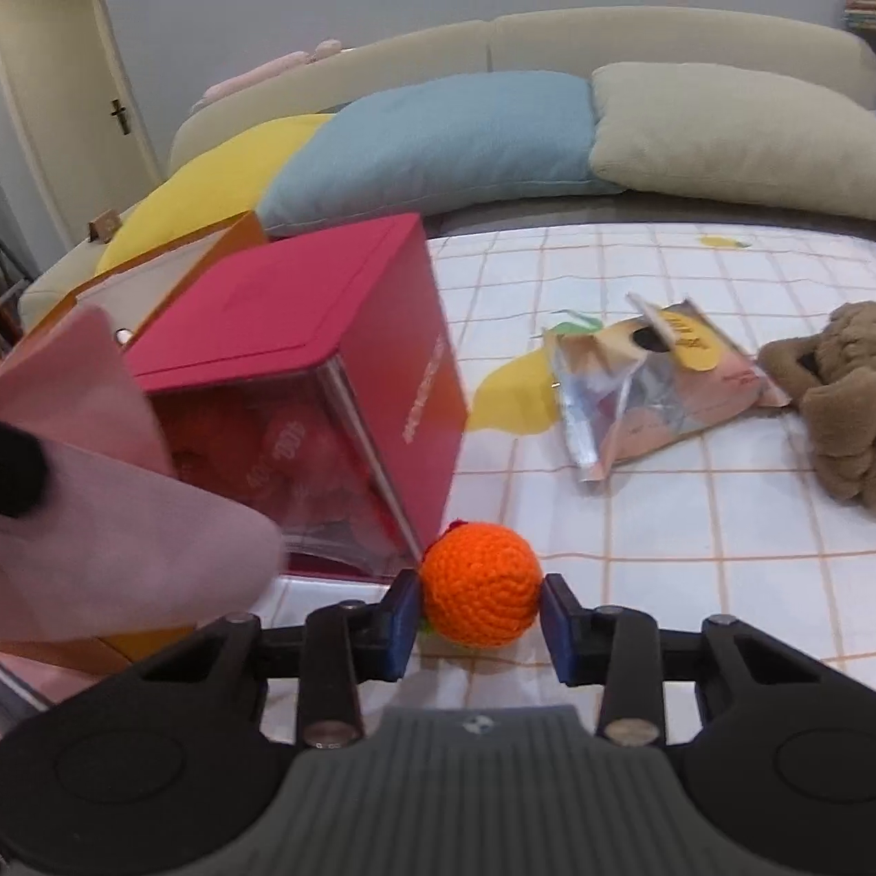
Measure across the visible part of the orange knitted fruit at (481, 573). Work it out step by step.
Actual size ≈ 3.5 cm
Edge pixels: (471, 646), (488, 523)
Size in pixels = √((488 - 471)² + (646 - 523)²) = 124 px
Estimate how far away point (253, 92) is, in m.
1.039
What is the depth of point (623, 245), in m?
0.399
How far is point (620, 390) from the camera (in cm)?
22.2
